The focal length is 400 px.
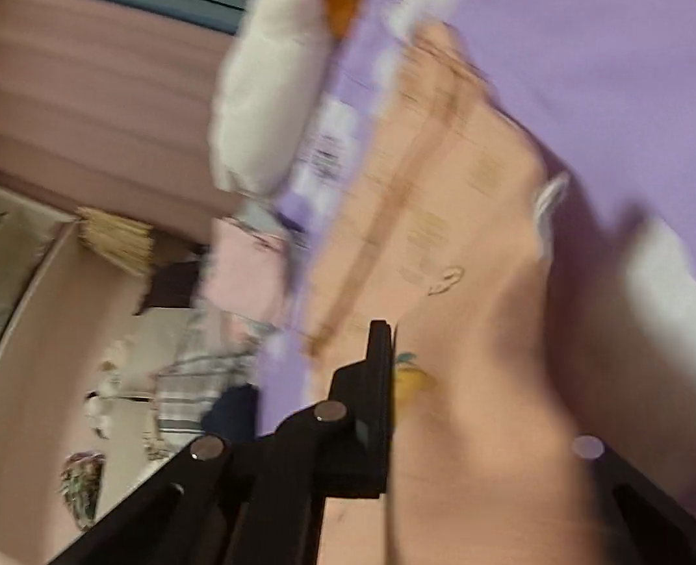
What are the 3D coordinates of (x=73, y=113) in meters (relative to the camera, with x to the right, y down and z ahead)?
(-1.282, -0.699, 1.376)

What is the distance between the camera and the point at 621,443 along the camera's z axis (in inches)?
4.05

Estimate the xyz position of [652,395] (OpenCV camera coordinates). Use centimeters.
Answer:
(9.5, 4.0, 9.6)

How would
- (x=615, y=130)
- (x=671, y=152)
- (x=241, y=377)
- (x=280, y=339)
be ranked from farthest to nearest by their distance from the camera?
(x=241, y=377), (x=280, y=339), (x=615, y=130), (x=671, y=152)

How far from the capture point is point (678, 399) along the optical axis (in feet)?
0.285

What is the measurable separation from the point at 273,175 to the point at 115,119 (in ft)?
3.904

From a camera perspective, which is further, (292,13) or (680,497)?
(292,13)

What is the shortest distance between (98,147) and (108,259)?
0.612 meters

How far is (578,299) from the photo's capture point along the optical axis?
13.9 centimetres

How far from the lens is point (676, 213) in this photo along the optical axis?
99 millimetres

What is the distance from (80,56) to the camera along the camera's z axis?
1199mm

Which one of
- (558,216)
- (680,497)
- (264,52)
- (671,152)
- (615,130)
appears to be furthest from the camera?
(264,52)

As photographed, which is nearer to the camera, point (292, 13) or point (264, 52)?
point (292, 13)

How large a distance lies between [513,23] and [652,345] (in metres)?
0.239

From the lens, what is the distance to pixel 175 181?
1.689m

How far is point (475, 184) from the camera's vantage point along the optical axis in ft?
0.734

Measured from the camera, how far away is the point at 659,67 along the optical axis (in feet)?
0.346

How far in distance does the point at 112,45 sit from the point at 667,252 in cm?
178.2

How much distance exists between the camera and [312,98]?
0.649m

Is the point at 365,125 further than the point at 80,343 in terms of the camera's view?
No

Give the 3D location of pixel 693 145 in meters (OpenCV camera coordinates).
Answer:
(0.118, -0.044, 0.092)

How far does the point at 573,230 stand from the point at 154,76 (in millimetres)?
1668

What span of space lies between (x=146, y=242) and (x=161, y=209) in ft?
0.595
